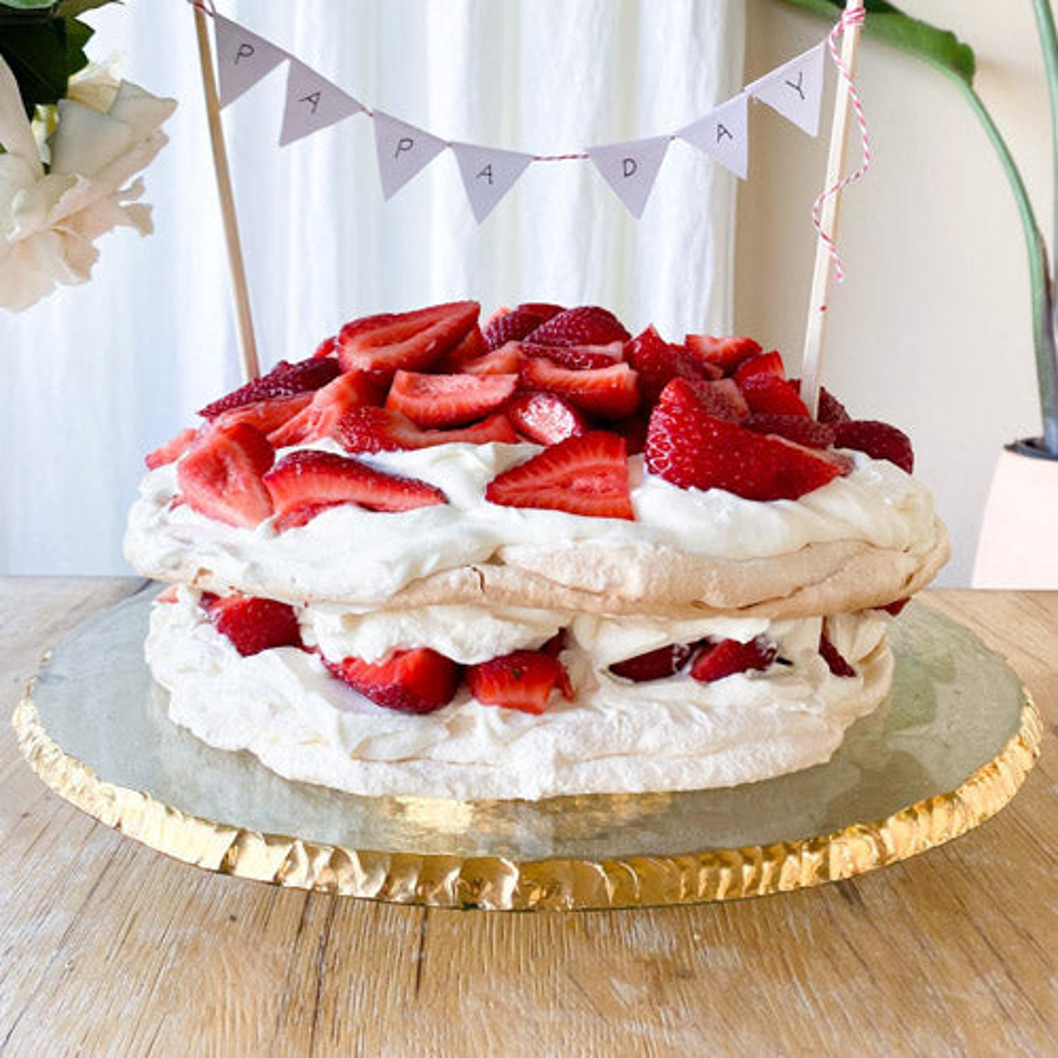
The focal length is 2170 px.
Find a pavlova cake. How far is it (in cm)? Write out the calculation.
Location: (525, 563)
Opposite edges: (132, 563), (944, 557)
Apparent size = sqrt((944 - 132)^2 + (563 - 557)^2) = 812 px
Real size: about 22.3 cm
Depth = focal length * real size / apparent size = 2170 * 22.3 / 812 = 59.6 cm
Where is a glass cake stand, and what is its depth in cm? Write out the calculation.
Location: (540, 845)
Opposite edges: (41, 777), (1006, 794)
Apparent size = sqrt((1006 - 41)^2 + (794 - 777)^2) = 965 px
Real size: about 24.9 cm
Depth = focal length * real size / apparent size = 2170 * 24.9 / 965 = 56.0 cm
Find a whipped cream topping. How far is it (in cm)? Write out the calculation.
Location: (487, 525)
Opposite edges: (125, 544), (932, 506)
Apparent size = sqrt((932 - 125)^2 + (544 - 506)^2) = 808 px
Real size: about 21.6 cm
Depth = focal length * real size / apparent size = 2170 * 21.6 / 808 = 58.0 cm
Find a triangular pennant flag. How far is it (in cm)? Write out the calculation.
Location: (242, 58)
Opposite edges: (235, 22), (242, 92)
Apparent size = sqrt((242 - 235)^2 + (92 - 22)^2) = 70 px
Real size: about 2.2 cm
Depth = focal length * real size / apparent size = 2170 * 2.2 / 70 = 68.2 cm
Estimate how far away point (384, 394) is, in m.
0.648
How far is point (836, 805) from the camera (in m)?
0.562
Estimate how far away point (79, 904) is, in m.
0.581
